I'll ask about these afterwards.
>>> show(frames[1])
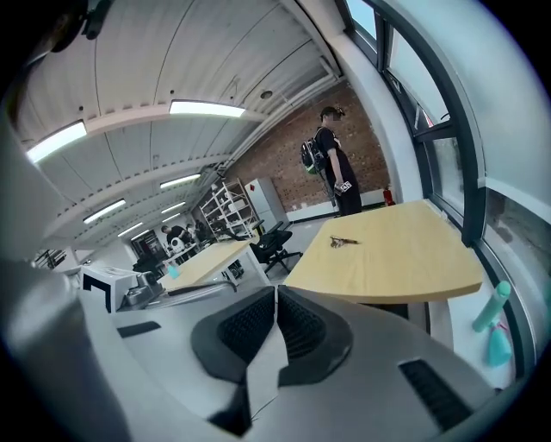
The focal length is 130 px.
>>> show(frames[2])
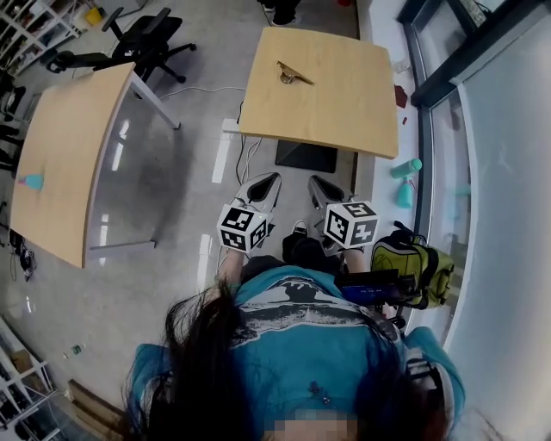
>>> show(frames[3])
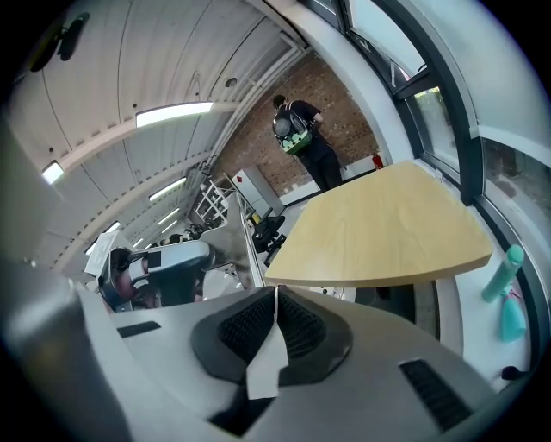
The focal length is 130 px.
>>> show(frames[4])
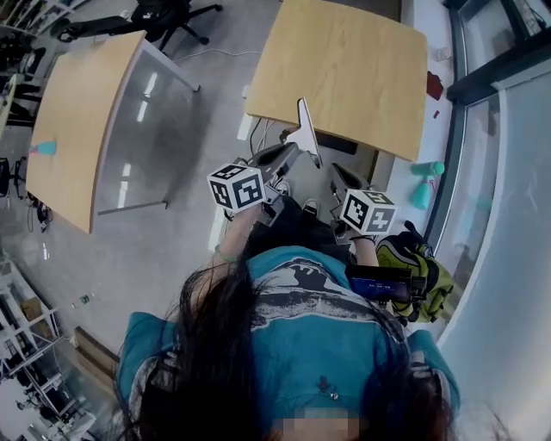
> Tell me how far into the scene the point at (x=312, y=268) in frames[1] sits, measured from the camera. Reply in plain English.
Estimated at 1.6 ft.
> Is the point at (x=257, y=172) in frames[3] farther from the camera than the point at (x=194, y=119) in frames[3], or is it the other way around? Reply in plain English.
That would be the point at (x=257, y=172) in frames[3].
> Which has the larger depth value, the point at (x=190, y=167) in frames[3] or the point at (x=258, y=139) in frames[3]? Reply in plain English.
The point at (x=190, y=167) in frames[3] lies farther out.
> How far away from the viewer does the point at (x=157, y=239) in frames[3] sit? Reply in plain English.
15.4 ft or so.
